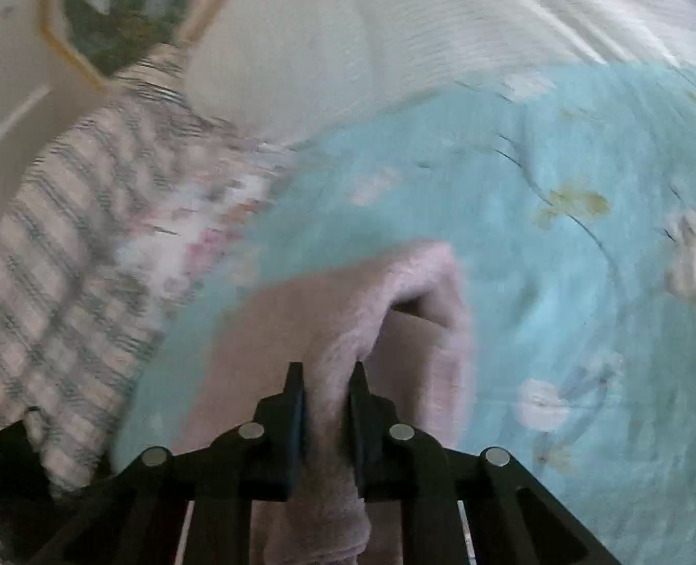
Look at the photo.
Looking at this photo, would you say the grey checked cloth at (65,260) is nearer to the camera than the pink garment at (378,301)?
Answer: no
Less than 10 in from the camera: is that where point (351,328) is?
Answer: yes
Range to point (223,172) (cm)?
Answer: It's roughly 58.8 cm from the lens.
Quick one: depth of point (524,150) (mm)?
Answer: Approximately 248 mm.
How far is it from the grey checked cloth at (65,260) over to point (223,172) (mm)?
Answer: Around 371 mm, point to point.
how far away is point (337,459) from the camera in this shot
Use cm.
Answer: Approximately 8.9 cm.
